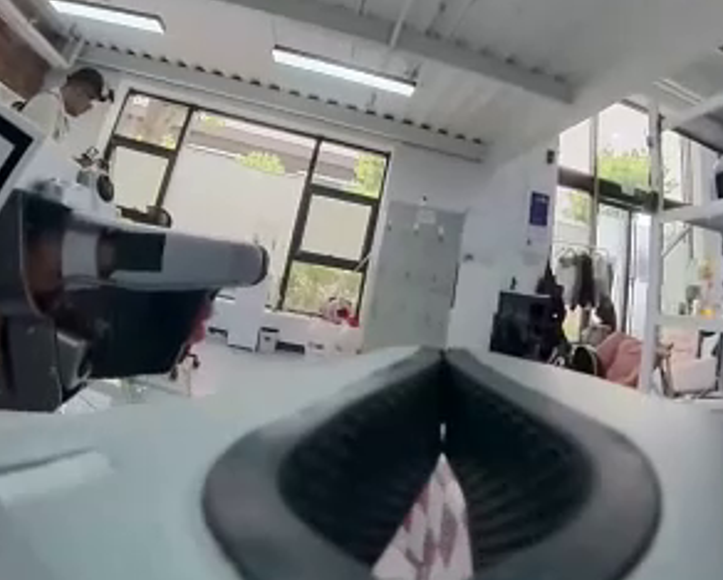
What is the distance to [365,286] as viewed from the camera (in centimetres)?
471.4

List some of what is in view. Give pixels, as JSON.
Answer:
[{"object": "cloth", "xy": [424, 573]}]

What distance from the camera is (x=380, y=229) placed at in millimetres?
4558

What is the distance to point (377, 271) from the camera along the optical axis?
13.650 feet

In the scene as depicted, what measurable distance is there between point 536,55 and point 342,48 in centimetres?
173.8

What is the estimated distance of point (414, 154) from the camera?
437.6cm

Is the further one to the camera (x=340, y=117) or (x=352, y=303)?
(x=352, y=303)

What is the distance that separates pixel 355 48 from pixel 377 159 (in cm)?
180.1

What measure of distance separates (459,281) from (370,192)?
1576 mm

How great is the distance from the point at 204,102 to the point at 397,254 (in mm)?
3090

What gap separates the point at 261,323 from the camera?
4349 mm

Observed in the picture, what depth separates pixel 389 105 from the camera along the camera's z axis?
3901 mm

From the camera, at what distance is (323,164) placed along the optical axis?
14.989 ft

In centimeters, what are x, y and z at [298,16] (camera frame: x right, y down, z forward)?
(-57.0, -197.9, 232.1)

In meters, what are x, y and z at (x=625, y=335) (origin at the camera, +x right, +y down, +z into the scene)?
(1.684, 0.404, 2.153)

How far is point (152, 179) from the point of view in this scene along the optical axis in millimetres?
4531

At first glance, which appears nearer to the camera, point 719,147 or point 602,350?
point 719,147

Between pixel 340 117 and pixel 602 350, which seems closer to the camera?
pixel 602 350
